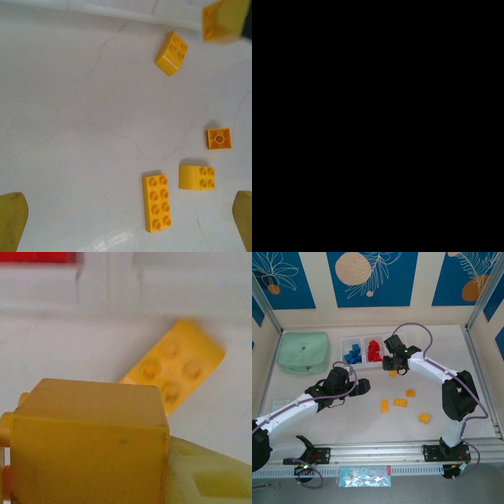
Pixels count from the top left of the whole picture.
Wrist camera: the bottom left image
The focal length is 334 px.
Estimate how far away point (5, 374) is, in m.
0.214
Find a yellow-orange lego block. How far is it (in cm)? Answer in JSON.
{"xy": [85, 457], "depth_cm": 8.0}
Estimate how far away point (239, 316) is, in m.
0.164
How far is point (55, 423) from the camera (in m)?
0.080
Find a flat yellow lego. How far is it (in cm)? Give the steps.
Position in the image: (176, 362)
Edge pixels: (153, 346), (196, 388)
Apparent size = √((196 − 153)² + (388 − 346)²) = 60 px
Real size ≈ 3.2 cm
Distance = focal length × real size ÷ apparent size = 334 × 3.2 ÷ 60 = 17.8 cm
